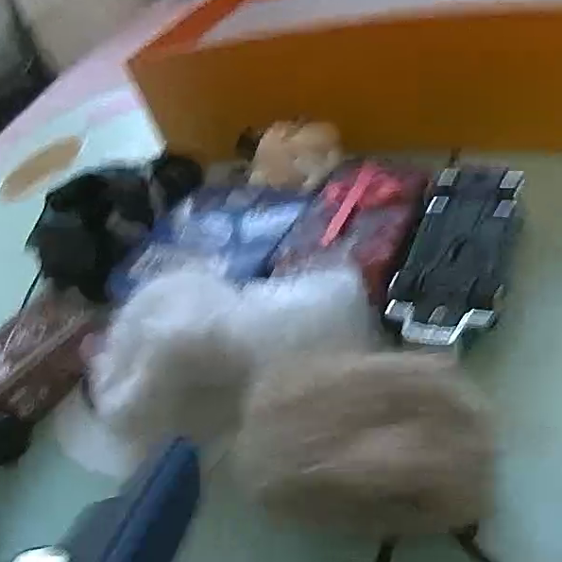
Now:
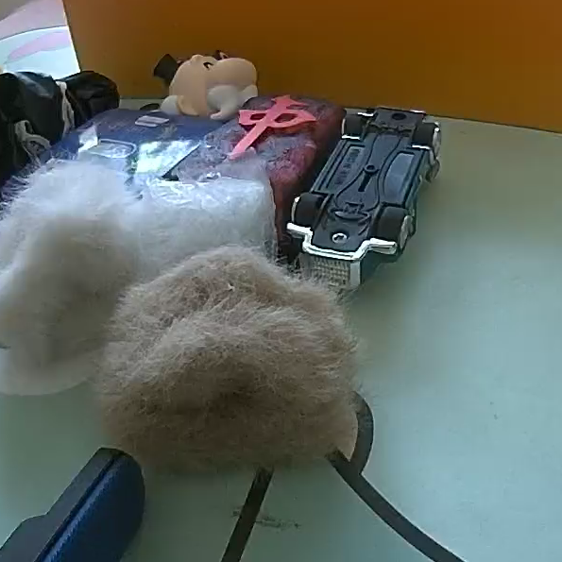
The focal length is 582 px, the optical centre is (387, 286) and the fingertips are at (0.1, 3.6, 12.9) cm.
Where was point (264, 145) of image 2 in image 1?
[355, 226]
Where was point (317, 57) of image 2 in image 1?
[391, 104]
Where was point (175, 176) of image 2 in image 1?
[274, 265]
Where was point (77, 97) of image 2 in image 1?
[164, 178]
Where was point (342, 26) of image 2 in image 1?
[410, 80]
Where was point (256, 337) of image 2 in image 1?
[371, 437]
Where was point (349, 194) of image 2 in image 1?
[443, 267]
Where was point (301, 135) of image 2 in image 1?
[389, 208]
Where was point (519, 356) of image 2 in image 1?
out of view
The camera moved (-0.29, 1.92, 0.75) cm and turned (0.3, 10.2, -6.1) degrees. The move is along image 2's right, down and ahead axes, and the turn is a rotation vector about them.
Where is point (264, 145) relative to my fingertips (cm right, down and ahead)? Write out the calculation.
In image 1: (355, 226)
Lens distortion: small
Without the rotation = (355, 226) rotated by (-0.3, -10.2, 6.1) degrees = (256, 219)
Shift in y = 219 - 145 = 74 px
Pixels from centre = 219 - 286 = -67 px
Depth = (focal length * move down - pixels from centre * move ahead) / shift = (582 * 1.92 - (-67) * 0.75) / 74 = (1117.44 - (-50.25)) / 74 = 1167.69 / 74 = 15.8 cm
Right of the camera ~ -3.4 cm
Down from the camera ~ -4.0 cm
Offset = (right, down, depth) - fingertips = (-3.4, -4.0, 15.8) - (0.1, 3.6, 12.9) = (-3.5, -7.6, 2.9) cm
Between the fingers? no
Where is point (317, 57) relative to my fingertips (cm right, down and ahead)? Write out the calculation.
In image 1: (391, 104)
Lens distortion: too large to triangulate
Estimated depth ~ 21.2 cm
Right of the camera ~ -2.7 cm
Down from the camera ~ -8.9 cm
Offset = (right, down, depth) - fingertips = (-2.7, -8.9, 21.2) - (0.1, 3.6, 12.9) = (-2.8, -12.5, 8.3) cm
Between the fingers? no
